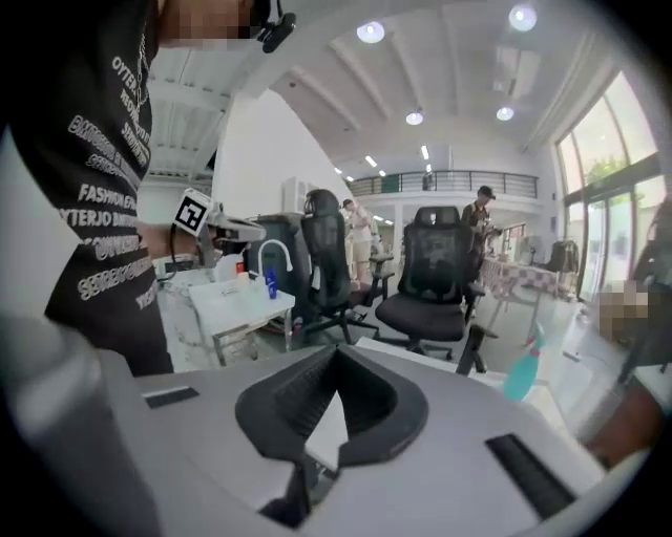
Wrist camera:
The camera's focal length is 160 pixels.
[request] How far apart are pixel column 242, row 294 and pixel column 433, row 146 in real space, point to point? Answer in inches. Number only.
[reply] 325.2
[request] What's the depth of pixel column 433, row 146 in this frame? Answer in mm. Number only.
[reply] 5176
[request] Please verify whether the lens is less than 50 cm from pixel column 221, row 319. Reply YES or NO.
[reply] NO
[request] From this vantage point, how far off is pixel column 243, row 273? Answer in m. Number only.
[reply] 1.161
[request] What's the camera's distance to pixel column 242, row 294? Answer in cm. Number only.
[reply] 100.7
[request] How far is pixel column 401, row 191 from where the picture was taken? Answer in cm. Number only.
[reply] 569.9
